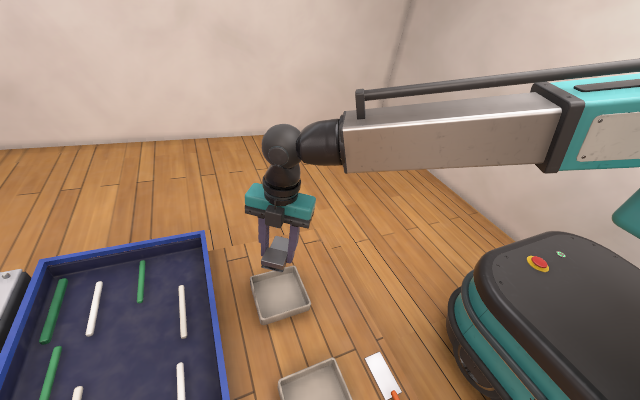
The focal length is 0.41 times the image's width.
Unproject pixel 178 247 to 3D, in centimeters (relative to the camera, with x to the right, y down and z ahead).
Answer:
(-40.2, 13.5, 77.4)

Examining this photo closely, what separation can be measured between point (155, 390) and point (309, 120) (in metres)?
1.423

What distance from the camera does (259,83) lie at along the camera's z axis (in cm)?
139.6

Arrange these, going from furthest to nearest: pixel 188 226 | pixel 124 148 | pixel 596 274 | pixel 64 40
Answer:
pixel 124 148 > pixel 64 40 > pixel 188 226 > pixel 596 274

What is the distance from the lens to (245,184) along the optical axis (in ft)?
3.901

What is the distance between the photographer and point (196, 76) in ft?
4.152

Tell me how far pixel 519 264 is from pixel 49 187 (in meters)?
1.534

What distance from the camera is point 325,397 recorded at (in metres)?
0.560

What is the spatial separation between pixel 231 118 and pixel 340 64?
26.18 inches

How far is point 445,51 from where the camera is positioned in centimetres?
130.1

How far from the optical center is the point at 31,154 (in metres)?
1.150

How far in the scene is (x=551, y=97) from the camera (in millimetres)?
343

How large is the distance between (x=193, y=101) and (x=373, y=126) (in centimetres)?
123.5

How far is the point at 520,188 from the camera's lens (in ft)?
3.566

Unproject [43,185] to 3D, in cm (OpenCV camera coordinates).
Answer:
(-103.1, -5.4, 101.6)

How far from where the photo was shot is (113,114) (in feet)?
4.030

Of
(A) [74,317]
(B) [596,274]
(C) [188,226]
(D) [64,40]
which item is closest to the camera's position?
(A) [74,317]

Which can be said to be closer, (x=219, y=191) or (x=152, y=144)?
(x=219, y=191)

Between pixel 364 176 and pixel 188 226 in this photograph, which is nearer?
pixel 188 226

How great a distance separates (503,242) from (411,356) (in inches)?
27.48

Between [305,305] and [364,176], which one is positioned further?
[364,176]

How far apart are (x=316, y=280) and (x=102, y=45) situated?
1.226 metres

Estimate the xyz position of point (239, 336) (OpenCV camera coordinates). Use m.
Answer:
(-0.187, 0.318, 0.634)
